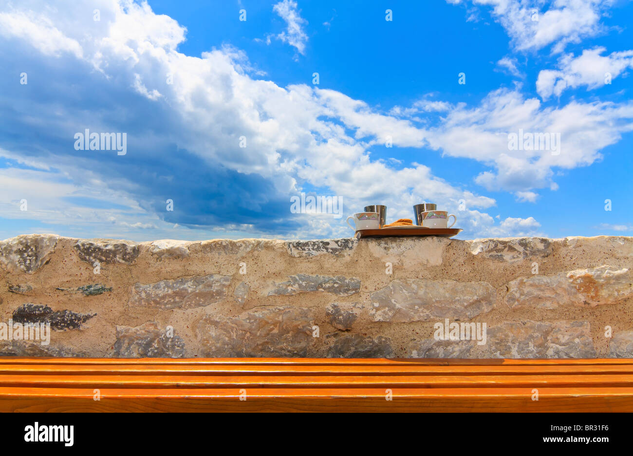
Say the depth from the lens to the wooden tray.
approximately 1.28 meters
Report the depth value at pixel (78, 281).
approximately 1.28 meters
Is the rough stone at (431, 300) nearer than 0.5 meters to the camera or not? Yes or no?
no
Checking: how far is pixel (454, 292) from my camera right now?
approximately 1.26 meters
